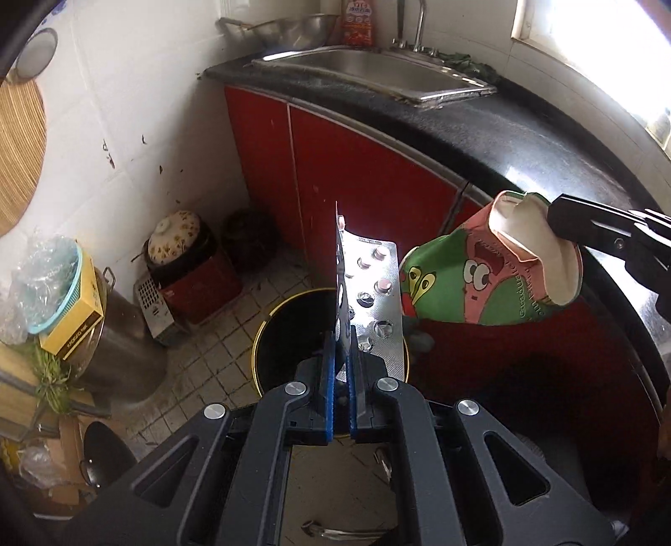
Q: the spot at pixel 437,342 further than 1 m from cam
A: no
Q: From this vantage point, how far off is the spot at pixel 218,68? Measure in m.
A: 0.503
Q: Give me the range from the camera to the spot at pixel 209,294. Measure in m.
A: 0.853
